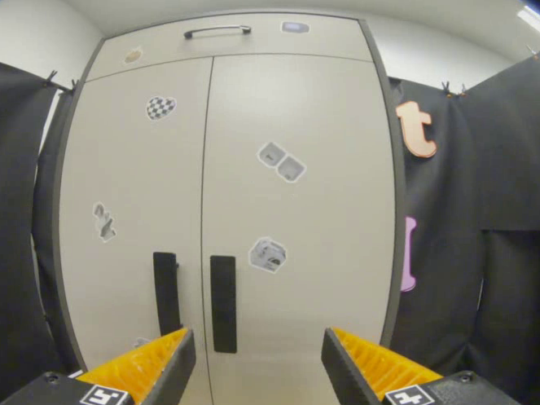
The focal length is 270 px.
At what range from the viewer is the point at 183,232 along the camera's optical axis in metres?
0.315

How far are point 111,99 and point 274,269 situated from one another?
398 millimetres

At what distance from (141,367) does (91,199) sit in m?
0.328

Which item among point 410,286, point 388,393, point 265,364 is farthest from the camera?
point 410,286

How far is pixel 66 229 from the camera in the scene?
314mm

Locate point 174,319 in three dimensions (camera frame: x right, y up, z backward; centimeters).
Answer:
(-11.9, -16.2, -27.7)

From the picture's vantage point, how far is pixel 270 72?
1.129ft

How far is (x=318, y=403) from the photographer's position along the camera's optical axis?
282mm

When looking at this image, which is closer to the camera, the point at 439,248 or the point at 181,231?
the point at 181,231

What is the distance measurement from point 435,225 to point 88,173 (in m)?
1.025

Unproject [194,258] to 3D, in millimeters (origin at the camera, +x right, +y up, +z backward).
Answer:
(-96, -79, -311)

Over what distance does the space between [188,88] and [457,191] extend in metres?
1.006

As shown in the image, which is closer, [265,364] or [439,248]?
[265,364]

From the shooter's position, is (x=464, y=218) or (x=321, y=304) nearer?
(x=321, y=304)

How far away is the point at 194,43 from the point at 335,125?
0.958 feet

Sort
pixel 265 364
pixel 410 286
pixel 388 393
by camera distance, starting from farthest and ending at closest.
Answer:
pixel 410 286 > pixel 265 364 > pixel 388 393

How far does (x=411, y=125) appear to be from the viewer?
0.897 m

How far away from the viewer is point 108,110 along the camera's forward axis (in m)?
0.341

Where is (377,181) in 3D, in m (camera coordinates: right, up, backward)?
(0.140, 0.034, -0.320)

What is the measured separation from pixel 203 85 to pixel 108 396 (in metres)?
0.403

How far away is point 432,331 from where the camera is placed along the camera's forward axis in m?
0.746

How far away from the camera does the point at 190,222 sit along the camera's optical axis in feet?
1.038

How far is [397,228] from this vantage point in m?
0.311
